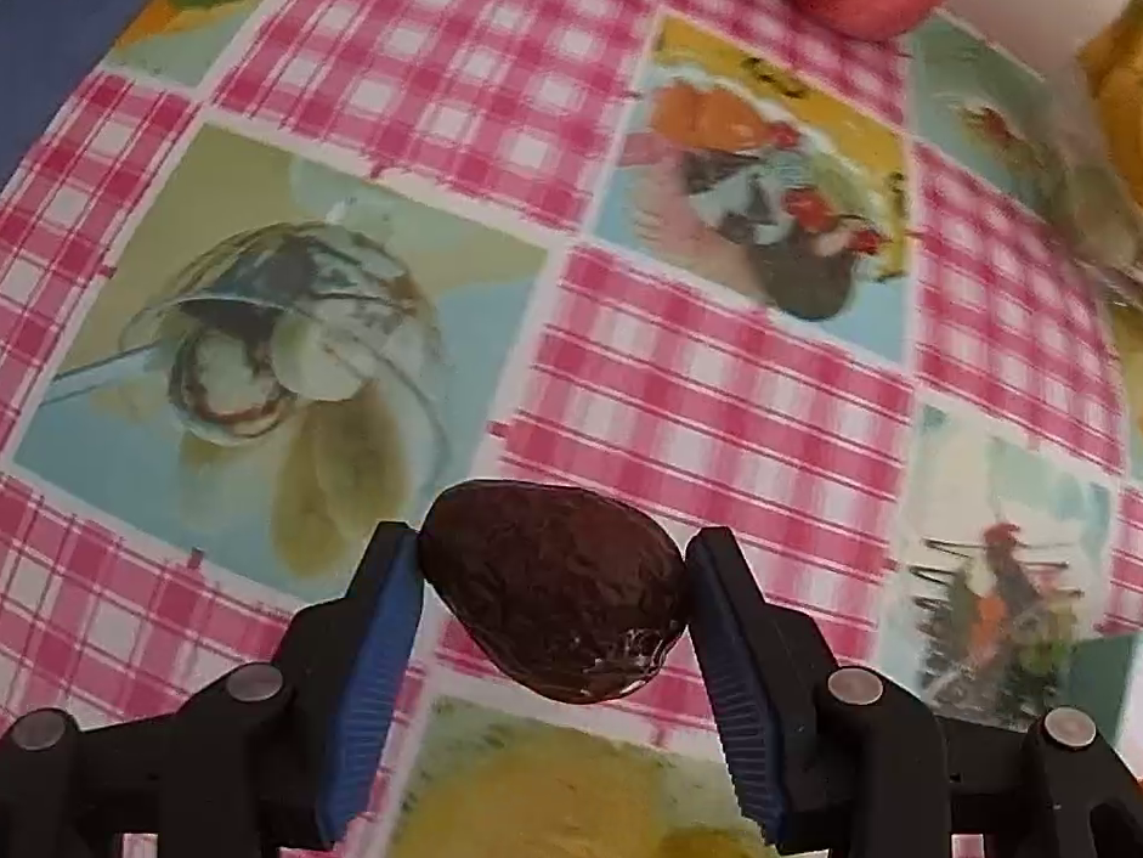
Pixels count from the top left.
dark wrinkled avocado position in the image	(554, 605)
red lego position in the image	not in view
